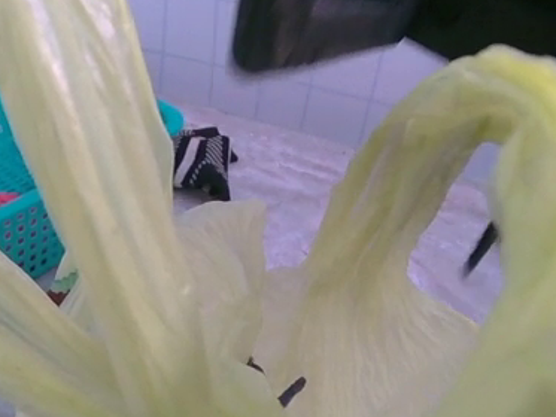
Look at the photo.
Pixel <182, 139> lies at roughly 24.6 in from the camera.
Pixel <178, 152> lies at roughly 24.0 in from the camera.
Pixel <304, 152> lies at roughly 26.5 in from the camera.
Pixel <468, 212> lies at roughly 24.3 in from the camera.
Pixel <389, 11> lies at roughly 4.9 in from the camera.
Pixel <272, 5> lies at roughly 2.8 in from the camera.
